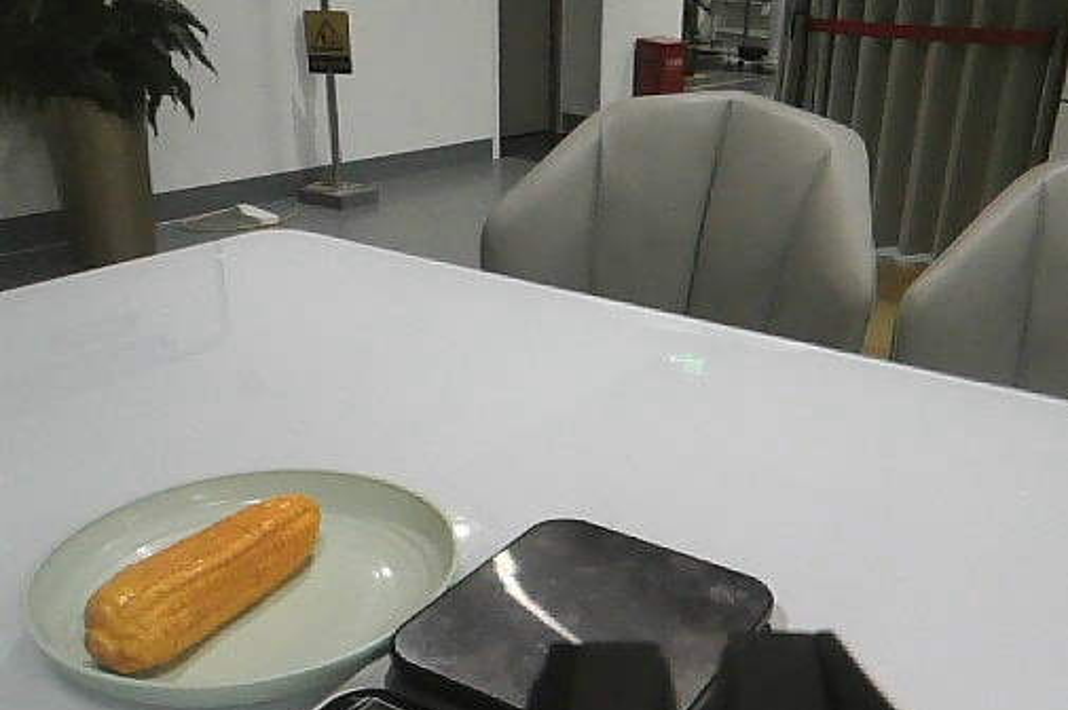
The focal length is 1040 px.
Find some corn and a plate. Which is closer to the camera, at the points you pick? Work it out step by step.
Corn: pixel (176, 596), depth ≈ 46.8 cm
Plate: pixel (383, 561), depth ≈ 56.1 cm
Comparison: 46.8 < 56.1
Answer: corn
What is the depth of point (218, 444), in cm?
69.1
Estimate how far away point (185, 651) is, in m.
0.481
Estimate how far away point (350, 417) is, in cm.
74.5
